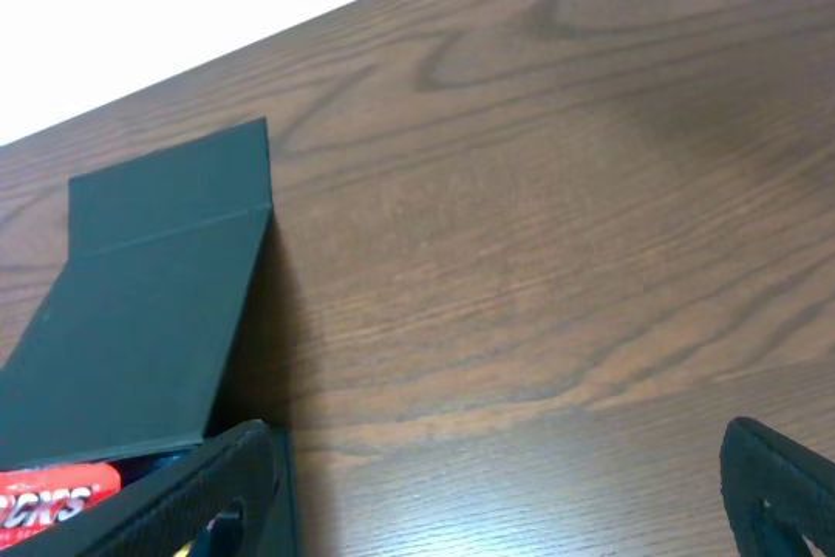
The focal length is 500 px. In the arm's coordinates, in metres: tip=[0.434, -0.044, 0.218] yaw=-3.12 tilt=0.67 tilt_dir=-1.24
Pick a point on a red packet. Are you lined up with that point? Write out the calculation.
Red packet: at (47, 494)
Where the gripper would land if lowered vertically: (577, 405)
Gap right in the picture ≈ -0.319 m
Gap up in the picture ≈ -0.058 m
Picture right, in the arm's axes = (cos(yaw), sin(yaw)) = (cos(-3.12), sin(-3.12)) = (-1.000, -0.022)
Picture up, in the arm's axes = (-sin(yaw), cos(yaw)) = (0.022, -1.000)
Move = gap right * picture right + gap up * picture up = -0.319 * (-1.000, -0.022) + (-0.058) * (0.022, -1.000) = (0.318, 0.065) m
New position = tip + move = (0.434, -0.044) + (0.318, 0.065) = (0.752, 0.021) m
Length of the move = sqrt(0.318^2 + 0.065^2) = 0.325 m
Lined up (within 0.02 m)? 0.325 >= 0.02, so no
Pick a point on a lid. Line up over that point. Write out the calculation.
Lid: at (115, 365)
Where the gripper would land if lowered vertically: (577, 405)
Gap right in the picture ≈ -0.299 m
Gap up in the picture ≈ 0.020 m
Picture right, in the arm's axes = (cos(yaw), sin(yaw)) = (cos(-3.12), sin(-3.12)) = (-1.000, -0.022)
Picture up, in the arm's axes = (-sin(yaw), cos(yaw)) = (0.022, -1.000)
Move = gap right * picture right + gap up * picture up = -0.299 * (-1.000, -0.022) + 0.020 * (0.022, -1.000) = (0.299, -0.013) m
New position = tip + move = (0.434, -0.044) + (0.299, -0.013) = (0.733, -0.057) m
Length of the move = sqrt(0.299^2 + (-0.013)^2) = 0.299 m
Lined up to begin with (within 0.02 m)? 0.299 >= 0.02, so no
